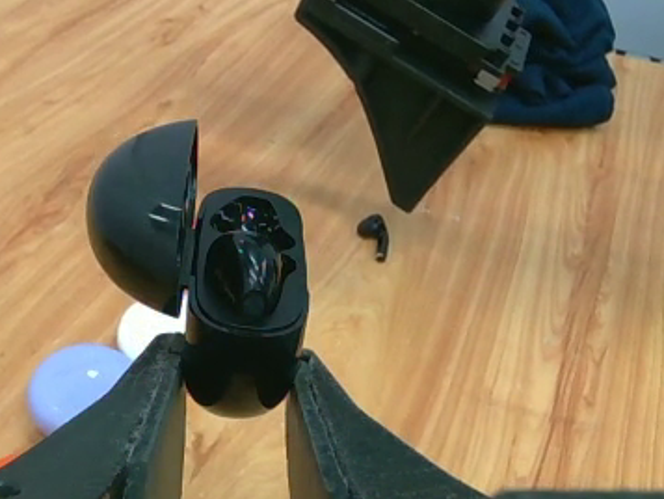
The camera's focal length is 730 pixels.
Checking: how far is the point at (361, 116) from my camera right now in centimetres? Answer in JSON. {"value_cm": 53.5}
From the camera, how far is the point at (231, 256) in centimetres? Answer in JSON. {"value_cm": 11.6}
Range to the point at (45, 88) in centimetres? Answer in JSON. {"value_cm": 52.1}
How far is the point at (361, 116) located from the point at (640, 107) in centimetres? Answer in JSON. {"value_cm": 22.0}
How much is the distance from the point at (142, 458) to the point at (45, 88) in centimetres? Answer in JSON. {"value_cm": 49.8}
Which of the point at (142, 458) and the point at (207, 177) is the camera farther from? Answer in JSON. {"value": "point at (207, 177)"}
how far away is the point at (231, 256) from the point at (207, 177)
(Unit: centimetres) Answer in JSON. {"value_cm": 35.2}
